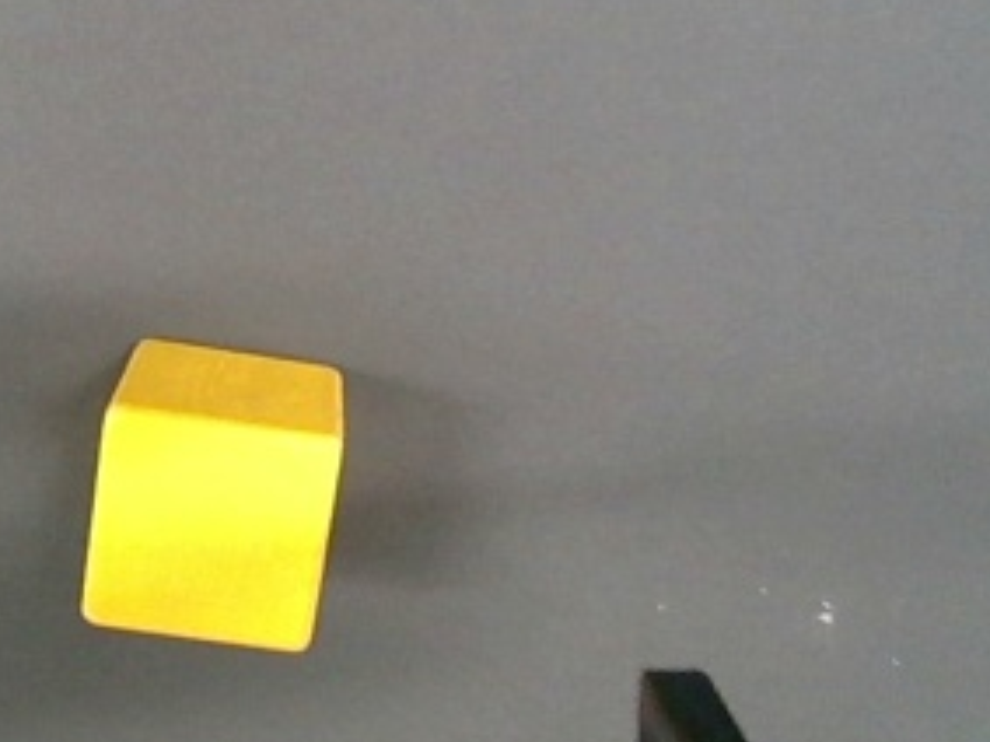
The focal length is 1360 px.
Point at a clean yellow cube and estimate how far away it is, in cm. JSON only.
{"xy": [218, 442], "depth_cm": 27.8}
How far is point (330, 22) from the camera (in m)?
0.314
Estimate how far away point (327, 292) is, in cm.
32.6
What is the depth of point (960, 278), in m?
0.325
